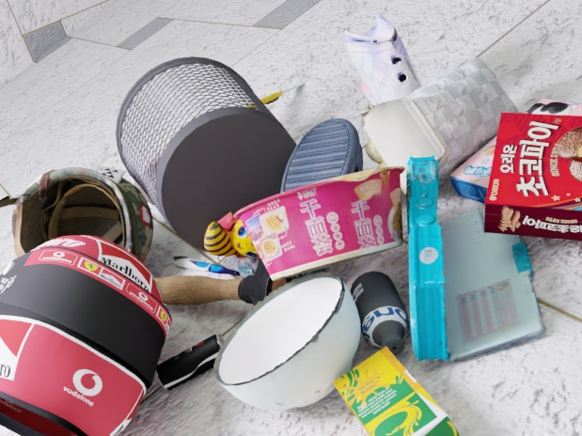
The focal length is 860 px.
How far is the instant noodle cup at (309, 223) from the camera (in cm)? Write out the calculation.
Edge pixels: (235, 216), (404, 168)
Physical size ≈ 17.7 cm
Apparent size = sqrt((404 - 235)^2 + (216 - 168)^2) = 176 px
Distance from the camera = focal length * physical size / apparent size = 860 * 17.7 / 176 = 86.5 cm
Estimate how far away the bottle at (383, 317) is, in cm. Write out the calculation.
Edge pixels: (371, 271), (393, 353)
Physical size ≈ 8.3 cm
Apparent size = sqrt((393 - 371)^2 + (353 - 271)^2) = 85 px
Distance from the camera = focal length * physical size / apparent size = 860 * 8.3 / 85 = 84.0 cm
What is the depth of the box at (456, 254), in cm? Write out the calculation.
Edge pixels: (433, 157), (438, 360)
Physical size ≈ 19.5 cm
Apparent size = sqrt((438 - 433)^2 + (360 - 157)^2) = 203 px
Distance from the camera = focal length * physical size / apparent size = 860 * 19.5 / 203 = 82.6 cm
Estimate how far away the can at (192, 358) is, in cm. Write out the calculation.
Edge pixels: (158, 380), (221, 346)
Physical size ≈ 7.8 cm
Apparent size = sqrt((221 - 158)^2 + (380 - 346)^2) = 72 px
Distance from the camera = focal length * physical size / apparent size = 860 * 7.8 / 72 = 93.2 cm
